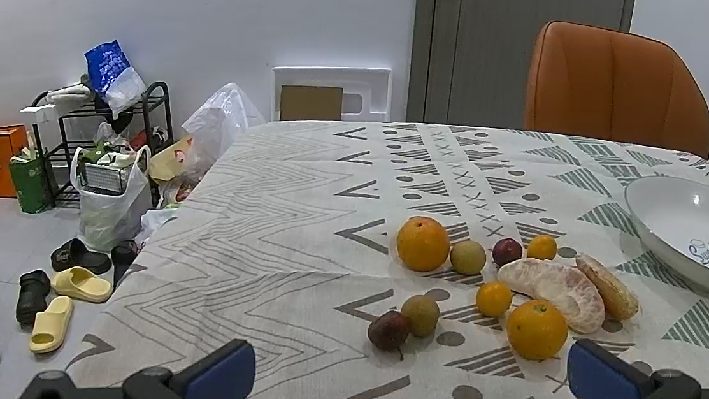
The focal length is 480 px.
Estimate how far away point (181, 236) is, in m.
0.376
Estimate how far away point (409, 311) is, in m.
0.303
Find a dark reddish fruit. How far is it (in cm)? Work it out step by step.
Position in the image: (388, 330)
Edges: (375, 345), (405, 315)
Apparent size = sqrt((405 - 375)^2 + (345 - 315)^2) = 42 px
Actual size ≈ 2.6 cm
Depth = focal length * actual size / apparent size = 480 * 2.6 / 42 = 29.7 cm
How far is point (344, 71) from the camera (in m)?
1.739
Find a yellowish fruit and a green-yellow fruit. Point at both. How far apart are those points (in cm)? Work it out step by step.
Yellowish fruit: pixel (537, 330), depth ≈ 28.4 cm
Green-yellow fruit: pixel (420, 310), depth ≈ 30.2 cm
Offset across the image ≈ 7.3 cm
Depth offset = 30.2 - 28.4 = 1.8 cm
Total distance = sqrt(offset across the image^2 + depth offset^2) = sqrt(7.3^2 + 1.8^2) = 7.5 cm
